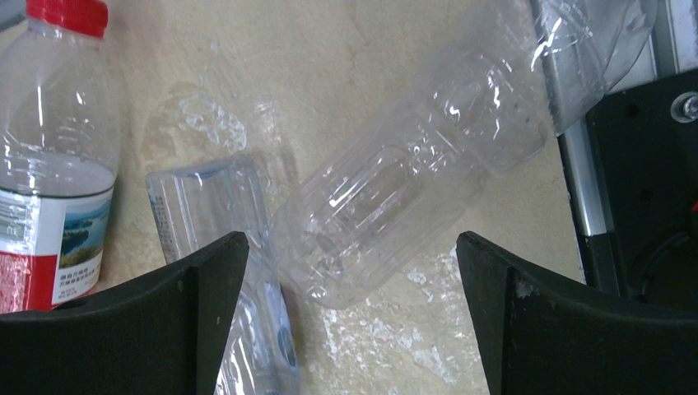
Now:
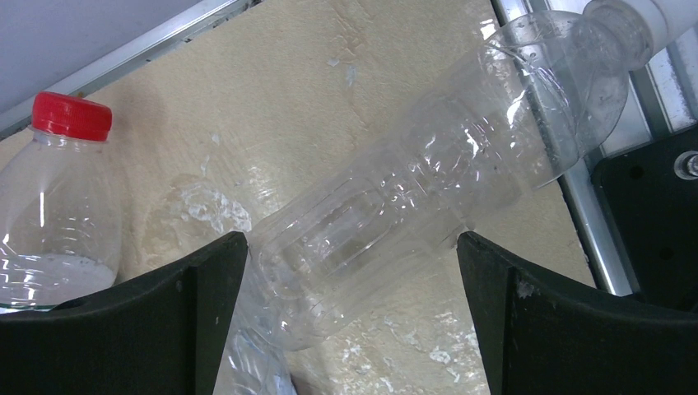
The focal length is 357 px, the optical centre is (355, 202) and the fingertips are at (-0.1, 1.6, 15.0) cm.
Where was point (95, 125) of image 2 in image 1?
[91, 19]
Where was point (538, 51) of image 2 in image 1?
out of view
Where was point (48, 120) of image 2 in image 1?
[42, 8]
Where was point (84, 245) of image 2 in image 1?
[84, 147]
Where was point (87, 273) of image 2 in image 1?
[88, 174]
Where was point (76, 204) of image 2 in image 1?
[75, 104]
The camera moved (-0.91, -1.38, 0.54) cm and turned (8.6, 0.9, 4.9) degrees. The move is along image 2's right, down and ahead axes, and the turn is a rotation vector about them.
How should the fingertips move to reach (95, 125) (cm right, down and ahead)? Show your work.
In image 1: (91, 19)
Lens distortion: small
Without the rotation = (91, 19) rotated by (-8.6, -0.9, -4.9) degrees = (86, 102)
Disparity in y = 102 - 125 = -23 px
Pixels from centre = 102 - 202 = -100 px
Depth = (focal length · move down - pixels from centre · move ahead) / disparity = (357 · (-1.38) - (-100) · 0.54) / (-23) = (-492.66 - (-54)) / (-23) = -438.66 / (-23) = 19.1 cm
Right of the camera ≈ -14.1 cm
Down from the camera ≈ -4.2 cm
Offset = (right, down, depth) - fingertips = (-14.1, -4.2, 19.1) - (-0.1, 1.6, 15.0) = (-14.0, -5.8, 4.1) cm
Between the fingers? no
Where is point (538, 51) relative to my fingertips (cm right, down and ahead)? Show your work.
In image 1: out of view, so can't triangulate
Estimated depth ≈ 15.9 cm
Right of the camera ≈ 8.3 cm
Down from the camera ≈ -6.8 cm
Offset = (right, down, depth) - fingertips = (8.3, -6.8, 15.9) - (-0.1, 1.6, 15.0) = (8.4, -8.4, 0.9) cm
Between the fingers? no
